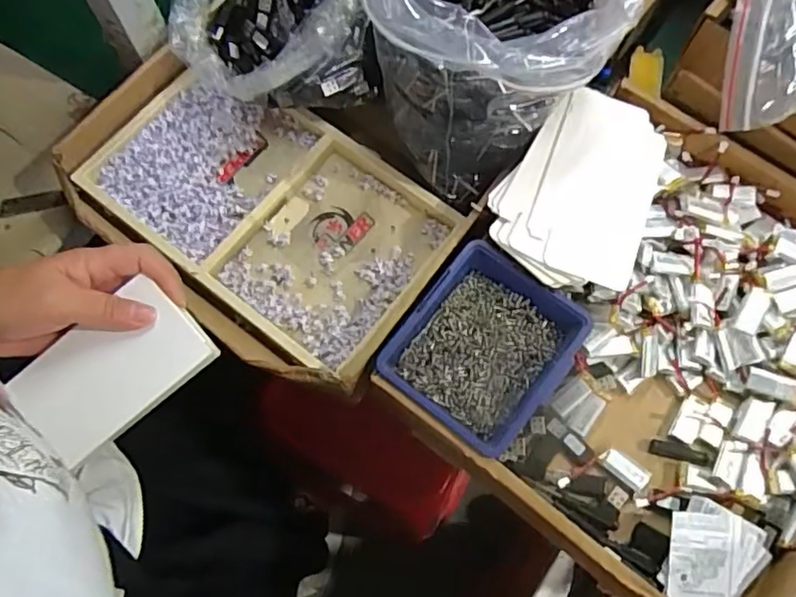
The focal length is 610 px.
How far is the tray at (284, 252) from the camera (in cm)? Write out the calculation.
Endpoints: (141, 110), (407, 309)
Physical size ≈ 31.0 cm
Apparent size = √((407 - 141)² + (309 - 110)²) = 332 px
Distance = focal length × physical size / apparent size = 610 × 31.0 / 332 = 57.0 cm
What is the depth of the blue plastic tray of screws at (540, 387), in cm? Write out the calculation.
Endpoints: (538, 283), (432, 417)
Physical size ≈ 14.1 cm
Apparent size = √((538 - 432)² + (417 - 283)²) = 171 px
Distance = focal length × physical size / apparent size = 610 × 14.1 / 171 = 50.3 cm
